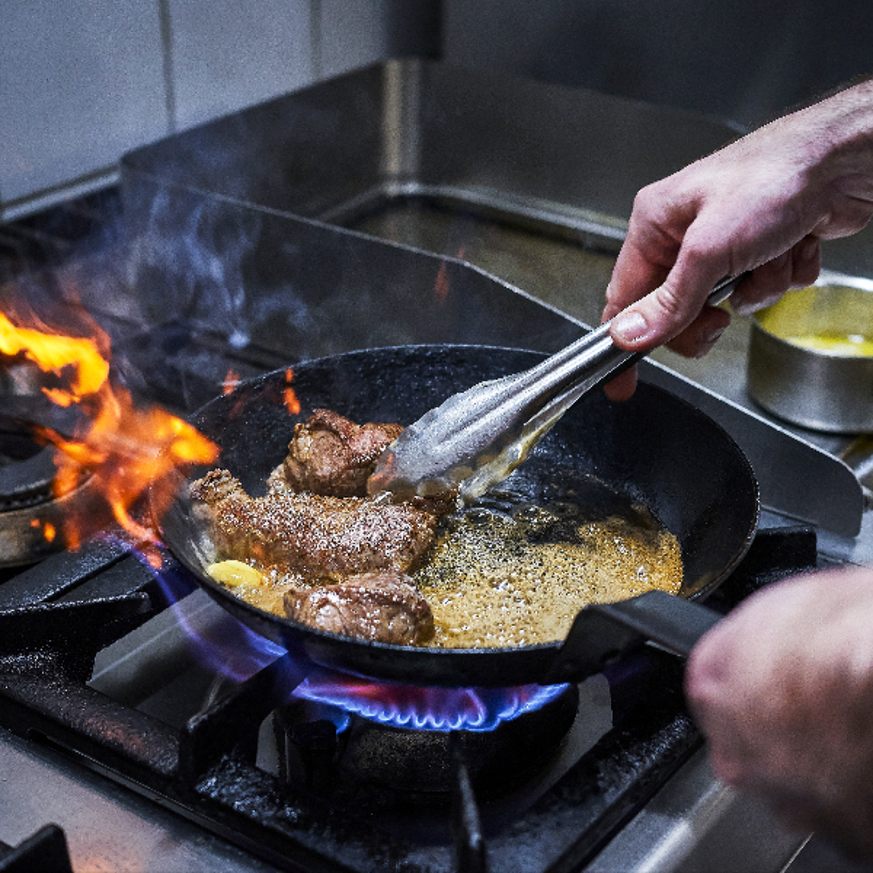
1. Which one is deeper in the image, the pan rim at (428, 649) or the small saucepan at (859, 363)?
small saucepan
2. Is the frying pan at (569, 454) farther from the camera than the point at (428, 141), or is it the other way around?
point at (428, 141)
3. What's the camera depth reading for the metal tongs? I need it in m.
0.857
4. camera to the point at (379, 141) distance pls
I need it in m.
1.335
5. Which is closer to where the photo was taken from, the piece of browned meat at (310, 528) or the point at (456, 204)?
piece of browned meat at (310, 528)
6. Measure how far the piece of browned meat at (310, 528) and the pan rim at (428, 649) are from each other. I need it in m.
0.162
